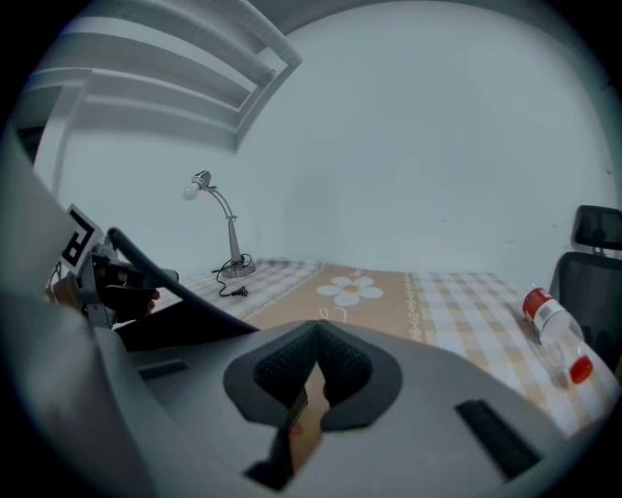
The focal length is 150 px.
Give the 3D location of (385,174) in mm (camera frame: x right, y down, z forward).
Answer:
(241, -256, 447)

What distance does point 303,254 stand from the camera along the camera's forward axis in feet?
2.165

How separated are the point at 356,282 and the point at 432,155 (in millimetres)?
499

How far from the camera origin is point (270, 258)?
688 millimetres

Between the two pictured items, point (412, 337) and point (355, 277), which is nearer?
point (412, 337)

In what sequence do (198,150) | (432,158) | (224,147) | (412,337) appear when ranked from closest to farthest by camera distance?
(412,337) → (432,158) → (198,150) → (224,147)

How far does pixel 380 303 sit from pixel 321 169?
524 millimetres

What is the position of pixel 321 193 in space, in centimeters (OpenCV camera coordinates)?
(2.3, -22.4, 56.9)

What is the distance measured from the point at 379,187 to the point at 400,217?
0.128 m

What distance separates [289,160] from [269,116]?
1.132 feet

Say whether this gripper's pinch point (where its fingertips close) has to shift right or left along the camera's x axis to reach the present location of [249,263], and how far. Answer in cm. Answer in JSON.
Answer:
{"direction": "left", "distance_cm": 29.0}

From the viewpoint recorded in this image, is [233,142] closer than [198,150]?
No

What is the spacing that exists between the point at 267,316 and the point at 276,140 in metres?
0.772

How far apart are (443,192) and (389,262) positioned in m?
0.305

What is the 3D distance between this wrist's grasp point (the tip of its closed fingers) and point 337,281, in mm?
358

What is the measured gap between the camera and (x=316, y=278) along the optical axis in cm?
49.1

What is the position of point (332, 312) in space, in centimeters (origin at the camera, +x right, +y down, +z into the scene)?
(3.6, 13.5, 29.1)

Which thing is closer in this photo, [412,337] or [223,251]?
[412,337]

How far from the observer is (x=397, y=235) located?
1.529ft

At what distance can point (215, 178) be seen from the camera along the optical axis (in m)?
0.698

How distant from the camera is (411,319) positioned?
232mm

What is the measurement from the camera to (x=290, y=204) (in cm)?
64.9

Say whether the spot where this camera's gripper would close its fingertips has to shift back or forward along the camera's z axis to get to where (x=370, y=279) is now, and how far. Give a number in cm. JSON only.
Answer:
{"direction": "forward", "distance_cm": 33.5}

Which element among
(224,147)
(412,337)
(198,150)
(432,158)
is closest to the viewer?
(412,337)

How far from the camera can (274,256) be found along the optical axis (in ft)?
2.438

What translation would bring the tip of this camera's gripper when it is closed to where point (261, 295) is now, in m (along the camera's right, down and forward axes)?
(-0.146, 0.081, 0.286)

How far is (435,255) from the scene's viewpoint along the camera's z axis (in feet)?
1.359
